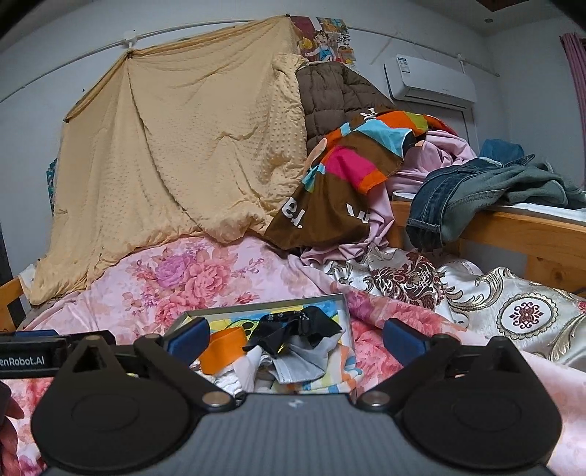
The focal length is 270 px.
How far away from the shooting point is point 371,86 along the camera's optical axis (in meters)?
0.982

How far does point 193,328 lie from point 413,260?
422mm

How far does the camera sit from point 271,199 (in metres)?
0.849

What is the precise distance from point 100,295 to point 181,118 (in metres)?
0.816

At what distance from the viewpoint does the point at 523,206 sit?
31.2cm

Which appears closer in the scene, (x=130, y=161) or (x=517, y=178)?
(x=517, y=178)

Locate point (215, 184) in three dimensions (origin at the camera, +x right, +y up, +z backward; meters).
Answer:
(-0.310, 0.262, -0.978)

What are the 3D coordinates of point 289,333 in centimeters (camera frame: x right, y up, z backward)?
(-0.9, -9.8, -32.3)

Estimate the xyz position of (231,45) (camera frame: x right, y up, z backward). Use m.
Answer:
(-0.341, 1.095, -1.085)

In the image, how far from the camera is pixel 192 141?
1.018 meters

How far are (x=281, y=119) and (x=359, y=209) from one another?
17.60 inches

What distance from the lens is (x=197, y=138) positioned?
1029 millimetres

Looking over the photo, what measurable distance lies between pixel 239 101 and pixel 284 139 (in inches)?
16.90

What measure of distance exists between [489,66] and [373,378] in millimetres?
3083

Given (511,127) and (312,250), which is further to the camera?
(511,127)

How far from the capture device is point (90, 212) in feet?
2.892

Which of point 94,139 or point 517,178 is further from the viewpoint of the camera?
point 94,139

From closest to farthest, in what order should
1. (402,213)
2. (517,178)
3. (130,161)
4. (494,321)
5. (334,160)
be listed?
(494,321) → (517,178) → (402,213) → (334,160) → (130,161)

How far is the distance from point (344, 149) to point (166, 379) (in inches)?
27.21

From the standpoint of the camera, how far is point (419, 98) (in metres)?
1.441

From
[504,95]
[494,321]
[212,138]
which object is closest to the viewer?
[494,321]

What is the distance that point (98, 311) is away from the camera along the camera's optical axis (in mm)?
581

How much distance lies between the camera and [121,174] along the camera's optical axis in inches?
34.67
